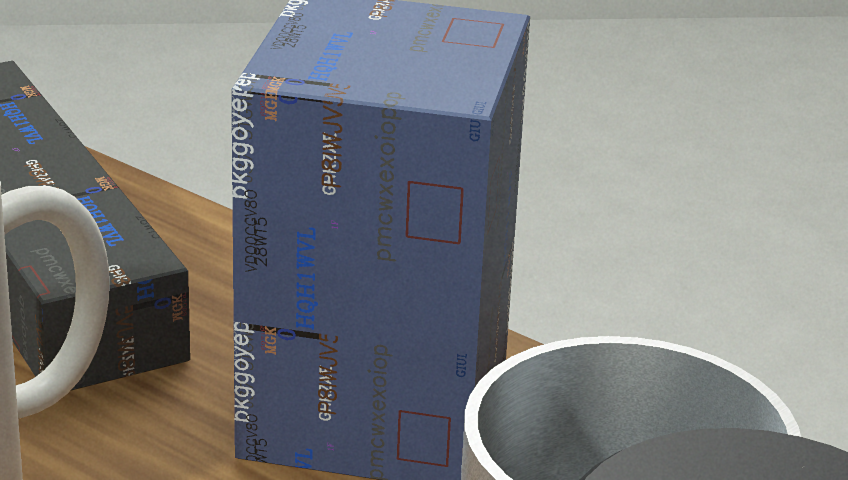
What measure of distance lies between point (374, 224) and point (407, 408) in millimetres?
62

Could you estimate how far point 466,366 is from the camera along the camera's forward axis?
58.3 centimetres

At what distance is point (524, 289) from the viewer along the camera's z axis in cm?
232.9

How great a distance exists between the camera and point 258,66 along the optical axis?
0.56m

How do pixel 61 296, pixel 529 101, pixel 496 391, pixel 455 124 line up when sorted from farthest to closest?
pixel 529 101 → pixel 61 296 → pixel 455 124 → pixel 496 391

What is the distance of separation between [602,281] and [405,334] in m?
1.78

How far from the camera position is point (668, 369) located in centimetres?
50.2

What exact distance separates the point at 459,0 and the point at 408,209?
2.45 meters

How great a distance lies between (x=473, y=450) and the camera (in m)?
0.46

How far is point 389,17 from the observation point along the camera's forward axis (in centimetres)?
59.9

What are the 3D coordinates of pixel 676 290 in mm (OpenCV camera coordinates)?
(296, 59, 2341)

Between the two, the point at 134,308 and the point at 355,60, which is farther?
the point at 134,308

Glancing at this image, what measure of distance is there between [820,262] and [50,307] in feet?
6.17

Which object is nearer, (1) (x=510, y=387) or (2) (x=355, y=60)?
(1) (x=510, y=387)

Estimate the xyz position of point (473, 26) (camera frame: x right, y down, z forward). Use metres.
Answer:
(0.015, -0.064, 0.595)

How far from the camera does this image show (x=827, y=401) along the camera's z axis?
215.2 centimetres

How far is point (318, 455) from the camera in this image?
0.61m

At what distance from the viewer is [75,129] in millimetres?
2639

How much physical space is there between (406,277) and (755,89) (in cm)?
231.8

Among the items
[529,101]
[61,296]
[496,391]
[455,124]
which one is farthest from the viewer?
[529,101]

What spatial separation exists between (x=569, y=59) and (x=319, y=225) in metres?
2.35

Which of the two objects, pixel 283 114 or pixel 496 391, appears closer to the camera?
pixel 496 391

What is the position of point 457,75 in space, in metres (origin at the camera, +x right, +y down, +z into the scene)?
(0.009, -0.046, 0.565)
